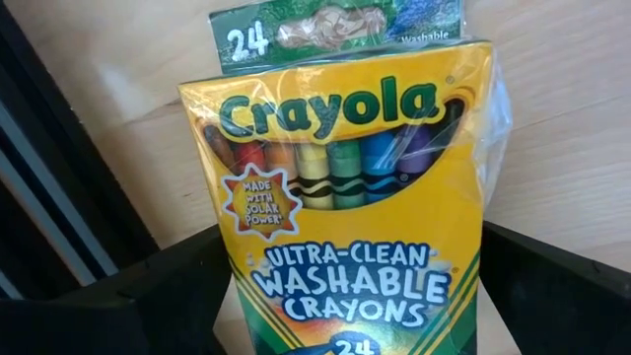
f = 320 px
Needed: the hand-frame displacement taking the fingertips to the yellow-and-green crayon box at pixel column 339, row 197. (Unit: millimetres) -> Left by 5 mm; up by 24 mm; back by 22 mm
